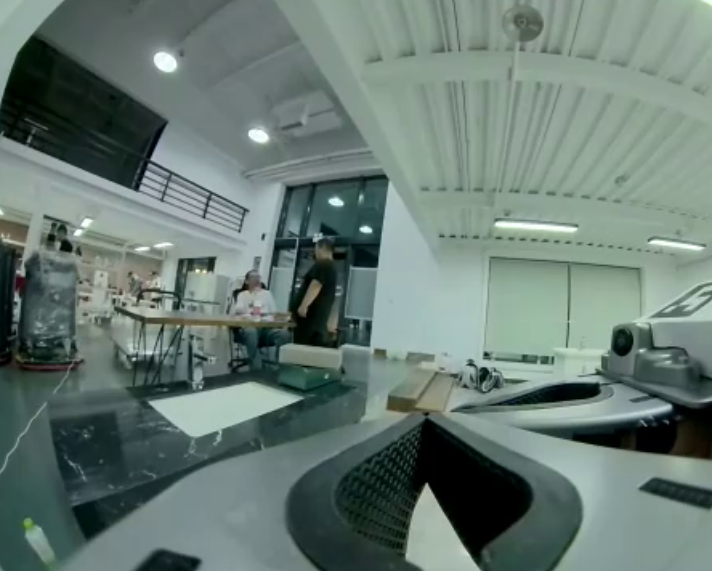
Could you estimate how far the point at (233, 230) is from the camera? Measure in m.
6.52 m.
Depth estimate for the point at (613, 236), please. Measure in m.
2.70 m.
Report the depth value at the point at (462, 236). Measure in m.
4.49 m.
